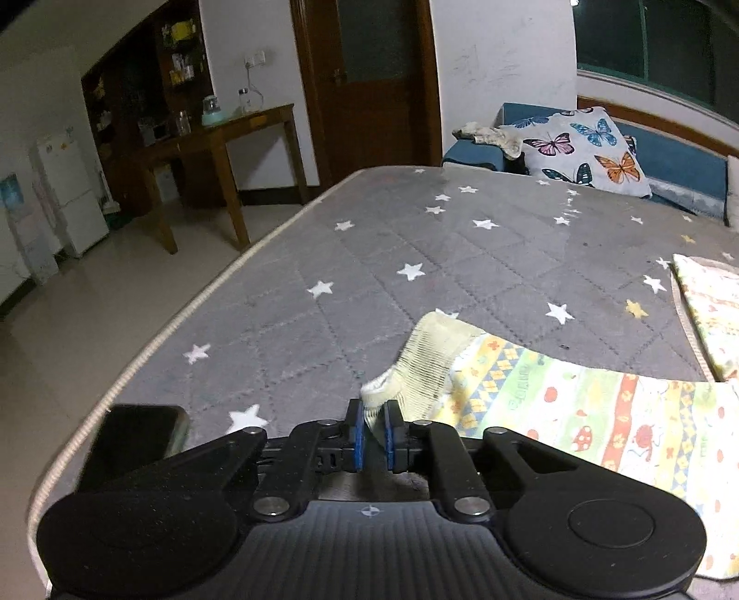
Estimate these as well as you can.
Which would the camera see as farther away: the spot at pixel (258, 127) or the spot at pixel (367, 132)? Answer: The spot at pixel (367, 132)
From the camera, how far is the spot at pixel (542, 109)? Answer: 135 cm
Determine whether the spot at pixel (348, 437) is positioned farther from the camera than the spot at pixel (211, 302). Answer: No
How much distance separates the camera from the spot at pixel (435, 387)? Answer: 19 cm
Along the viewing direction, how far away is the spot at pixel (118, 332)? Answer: 150 cm
